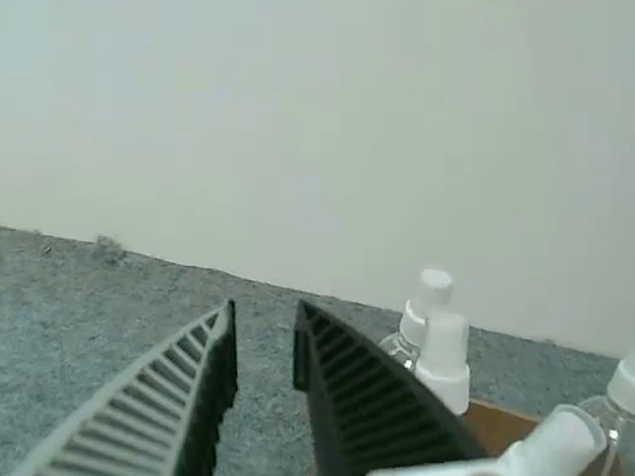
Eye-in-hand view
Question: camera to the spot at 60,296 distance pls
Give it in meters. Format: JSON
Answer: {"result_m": 0.381}

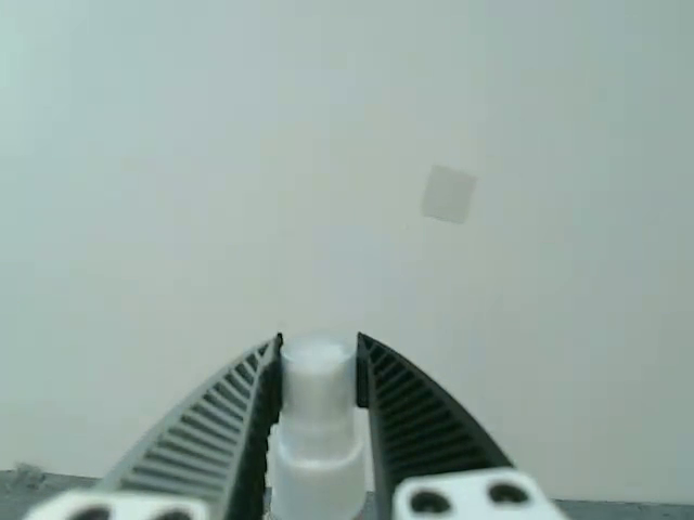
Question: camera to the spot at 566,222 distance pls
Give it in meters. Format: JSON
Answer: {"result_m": 0.546}

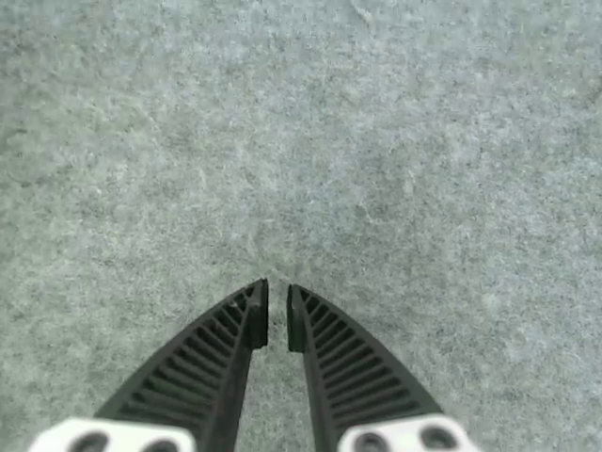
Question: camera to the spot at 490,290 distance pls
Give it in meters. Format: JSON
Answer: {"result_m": 0.213}

